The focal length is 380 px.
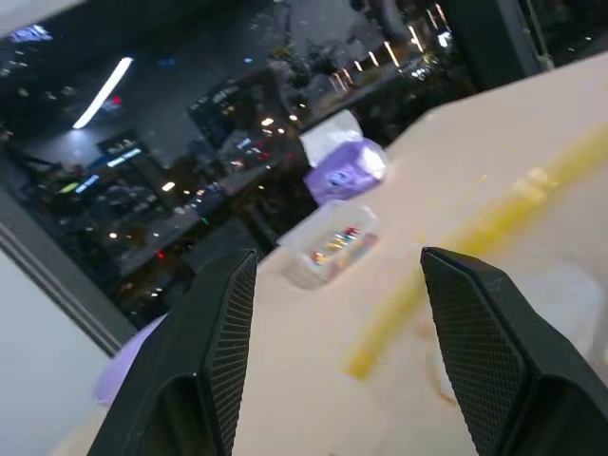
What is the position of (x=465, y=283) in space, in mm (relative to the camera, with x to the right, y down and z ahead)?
(35, 10, 80)

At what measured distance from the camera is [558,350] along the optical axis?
0.062 meters

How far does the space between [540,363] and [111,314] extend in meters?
0.786

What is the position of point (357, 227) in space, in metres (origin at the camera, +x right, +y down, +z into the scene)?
(0.067, -0.008, 0.453)

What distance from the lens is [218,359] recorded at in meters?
0.065

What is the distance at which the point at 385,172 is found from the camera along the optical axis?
0.591 metres

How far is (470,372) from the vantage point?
78 millimetres

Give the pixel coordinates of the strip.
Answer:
[475,247]

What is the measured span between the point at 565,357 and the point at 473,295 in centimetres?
1.9

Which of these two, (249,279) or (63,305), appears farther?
(63,305)

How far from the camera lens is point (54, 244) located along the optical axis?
0.688 metres

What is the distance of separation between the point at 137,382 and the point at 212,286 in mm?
22

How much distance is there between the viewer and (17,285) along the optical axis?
2.061 ft

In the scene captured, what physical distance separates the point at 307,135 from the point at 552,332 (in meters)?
0.553

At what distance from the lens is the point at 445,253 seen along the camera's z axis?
0.323ft

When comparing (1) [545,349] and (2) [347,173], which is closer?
(1) [545,349]

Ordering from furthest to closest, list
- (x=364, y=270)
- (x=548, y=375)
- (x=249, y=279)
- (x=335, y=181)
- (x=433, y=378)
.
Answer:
(x=335, y=181) > (x=364, y=270) > (x=433, y=378) > (x=249, y=279) > (x=548, y=375)

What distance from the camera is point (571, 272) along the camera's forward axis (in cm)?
24.0
